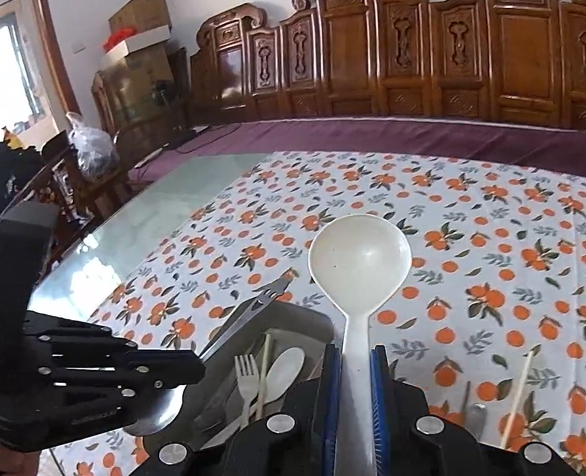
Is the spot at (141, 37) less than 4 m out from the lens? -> Yes
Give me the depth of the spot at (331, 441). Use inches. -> 2.9
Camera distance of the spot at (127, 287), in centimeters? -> 58.5
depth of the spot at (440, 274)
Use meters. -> 0.399
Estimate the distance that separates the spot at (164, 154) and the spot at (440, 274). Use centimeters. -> 163.3
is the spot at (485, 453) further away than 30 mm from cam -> Yes
